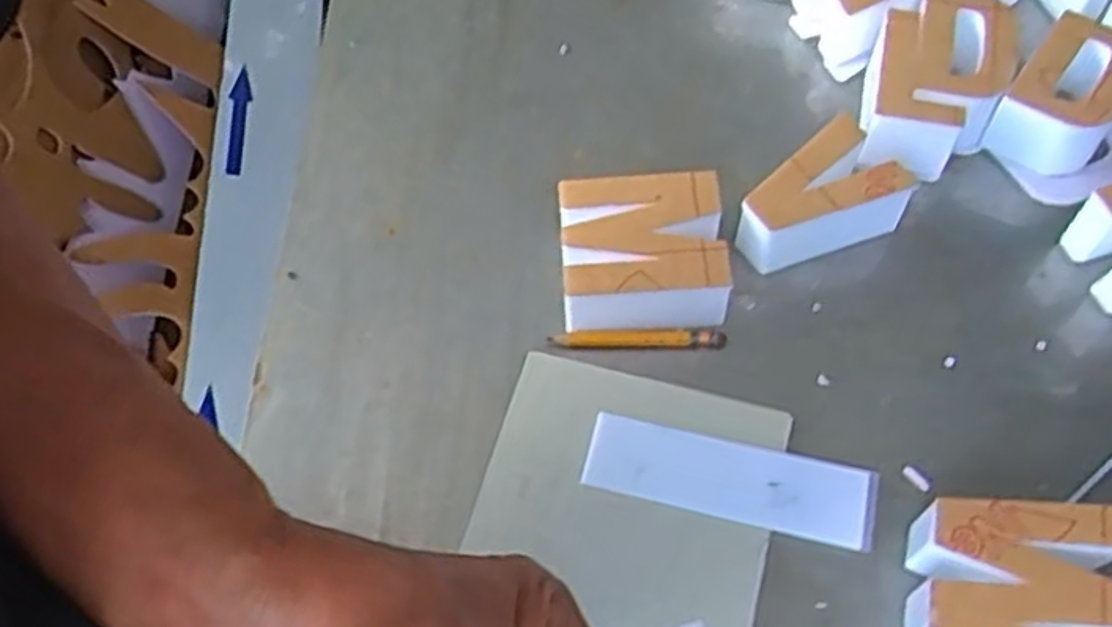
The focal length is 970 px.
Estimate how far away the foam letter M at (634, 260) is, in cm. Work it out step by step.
Edge pixels: (561, 253), (729, 253)
True size parallel to the image plane ≈ 8.9 cm
Size in the image = 729 - 561 = 168 px
Distance from the camera = focal length × true size / size in the image = 970 × 8.9 / 168 = 51.4 cm
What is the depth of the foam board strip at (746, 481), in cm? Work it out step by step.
Edge pixels: (589, 443), (874, 513)
True size parallel to the image plane ≈ 14.1 cm
Size in the image = √((874 - 589)² + (513 - 443)²) = 293 px
Distance from the camera = focal length × true size / size in the image = 970 × 14.1 / 293 = 46.7 cm
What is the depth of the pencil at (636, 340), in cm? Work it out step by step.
Edge pixels: (548, 340), (726, 339)
True size parallel to the image plane ≈ 9.3 cm
Size in the image = √((726 - 548)² + (340 - 339)²) = 178 px
Distance from the camera = focal length × true size / size in the image = 970 × 9.3 / 178 = 50.7 cm
